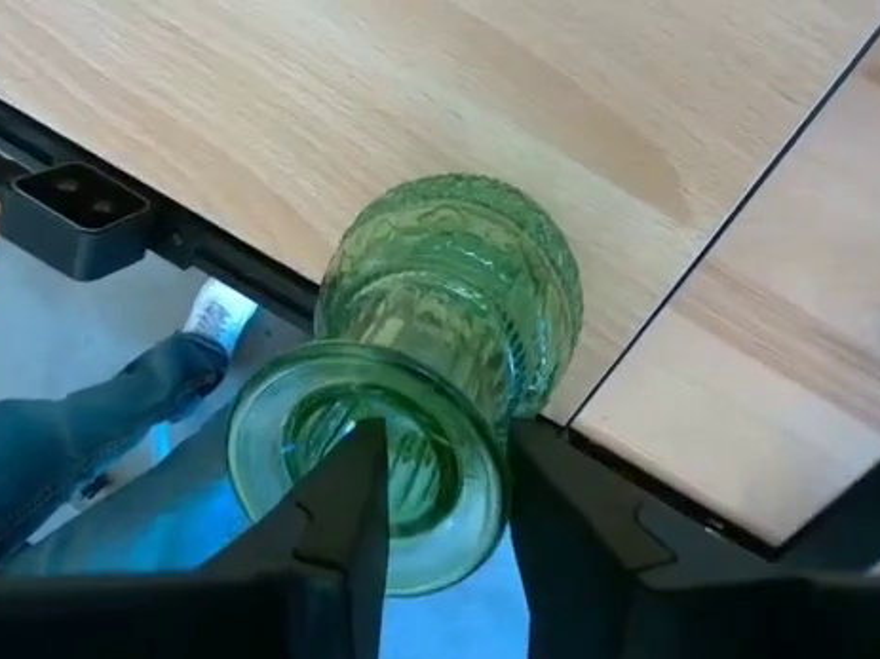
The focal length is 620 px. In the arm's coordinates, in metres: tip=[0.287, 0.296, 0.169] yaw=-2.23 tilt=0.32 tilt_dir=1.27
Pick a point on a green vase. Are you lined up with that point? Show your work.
Green vase: pixel (449, 306)
Spot straight below the gripper: (458, 441)
Gap right in the picture ≈ -0.009 m
Gap up in the picture ≈ 0.012 m
Picture right, in the arm's axes = (cos(yaw), sin(yaw)) = (cos(-2.23), sin(-2.23)) = (-0.612, -0.790)
Picture up, in the arm's axes = (-sin(yaw), cos(yaw)) = (0.790, -0.612)
Move = gap right · picture right + gap up · picture up = -0.009 · (-0.612, -0.790) + 0.012 · (0.790, -0.612) = (0.015, 0.000) m
Goal = tip + move = (0.287, 0.296) + (0.015, 0.000) = (0.302, 0.296) m
Length of the move = √(0.015² + 0.000²) = 0.015 m
Lined up (within 0.02 m)? 0.015 < 0.02, so yes
